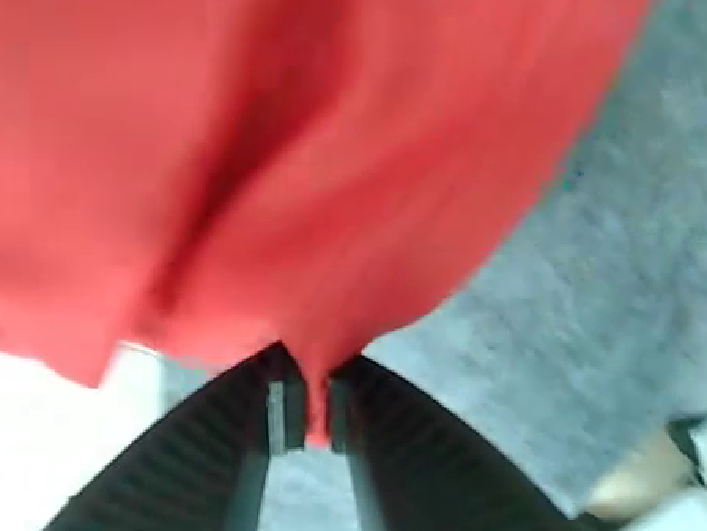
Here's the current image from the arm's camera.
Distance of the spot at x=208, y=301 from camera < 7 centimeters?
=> no
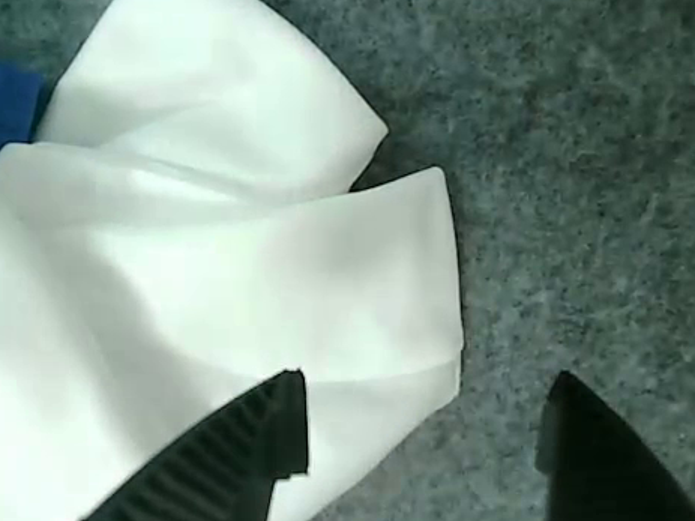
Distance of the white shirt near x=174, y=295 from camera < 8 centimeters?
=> no
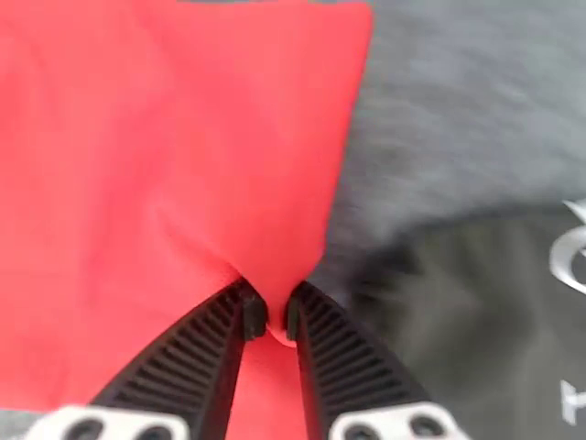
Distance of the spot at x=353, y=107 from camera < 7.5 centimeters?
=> no
